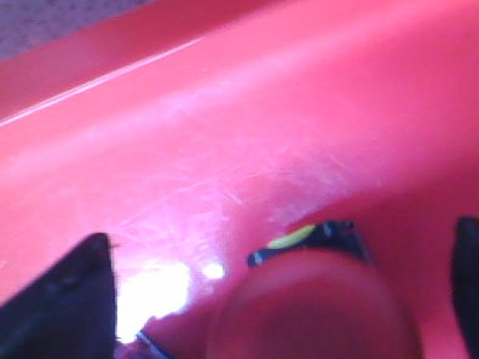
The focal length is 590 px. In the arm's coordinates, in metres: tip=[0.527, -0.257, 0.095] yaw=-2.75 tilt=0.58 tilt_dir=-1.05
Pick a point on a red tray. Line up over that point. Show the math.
Red tray: at (473, 68)
Where the gripper would land: (293, 272)
Error right in the image ≈ 0.052 m
Error up in the image ≈ 0.057 m
Image right, in the arm's axes = (cos(yaw), sin(yaw)) = (cos(-2.75), sin(-2.75)) = (-0.924, -0.382)
Image up, in the arm's axes = (-sin(yaw), cos(yaw)) = (0.382, -0.924)
Move = error right · image right + error up · image up = 0.052 · (-0.924, -0.382) + 0.057 · (0.382, -0.924) = (-0.026, -0.073) m
New position = tip + move = (0.527, -0.257) + (-0.026, -0.073) = (0.501, -0.330) m
Length of the move = √((-0.026)² + (-0.073)²) = 0.077 m
Already lined up (within 0.02 m)? 0.077 ≥ 0.02, so no
